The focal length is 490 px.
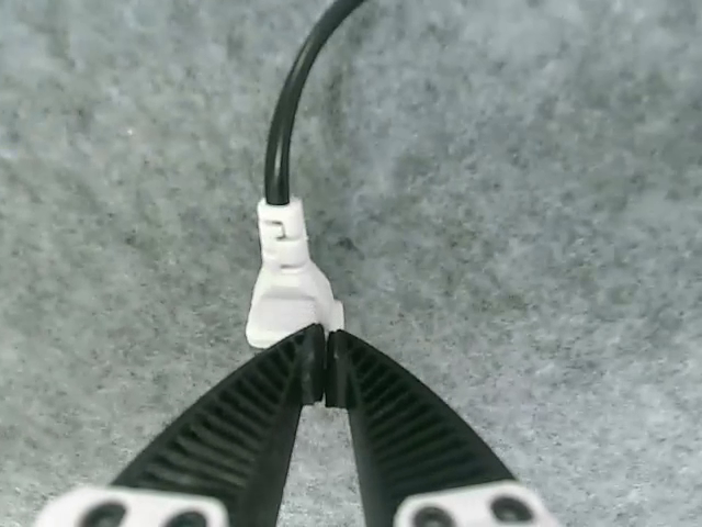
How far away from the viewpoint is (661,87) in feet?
0.336

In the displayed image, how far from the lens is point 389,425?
95mm

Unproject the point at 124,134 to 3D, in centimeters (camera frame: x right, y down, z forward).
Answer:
(-5.5, -3.0, 11.5)

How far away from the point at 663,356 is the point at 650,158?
55 mm

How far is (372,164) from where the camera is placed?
0.375ft

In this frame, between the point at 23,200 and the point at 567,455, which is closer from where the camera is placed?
the point at 23,200

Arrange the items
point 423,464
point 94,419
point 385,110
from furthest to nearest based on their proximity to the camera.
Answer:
point 94,419, point 385,110, point 423,464

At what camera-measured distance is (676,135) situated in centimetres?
10.7

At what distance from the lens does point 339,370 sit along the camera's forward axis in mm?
114

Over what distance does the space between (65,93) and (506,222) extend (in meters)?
0.105

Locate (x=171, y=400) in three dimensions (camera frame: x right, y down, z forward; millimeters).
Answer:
(-58, 41, 151)

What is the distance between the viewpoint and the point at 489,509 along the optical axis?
0.240ft

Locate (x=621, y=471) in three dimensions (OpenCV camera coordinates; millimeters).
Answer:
(78, 63, 150)

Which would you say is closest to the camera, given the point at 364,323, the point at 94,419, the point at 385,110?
the point at 385,110

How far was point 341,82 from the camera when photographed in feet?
0.350

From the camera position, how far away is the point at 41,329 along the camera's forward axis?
0.142 m

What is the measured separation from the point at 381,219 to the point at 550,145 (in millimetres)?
41

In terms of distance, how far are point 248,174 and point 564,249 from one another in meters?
0.078

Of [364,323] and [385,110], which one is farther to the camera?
[364,323]

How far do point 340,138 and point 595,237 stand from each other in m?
0.065

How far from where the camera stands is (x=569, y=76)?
10.3 cm

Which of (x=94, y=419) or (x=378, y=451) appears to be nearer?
(x=378, y=451)

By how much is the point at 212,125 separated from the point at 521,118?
0.069 metres
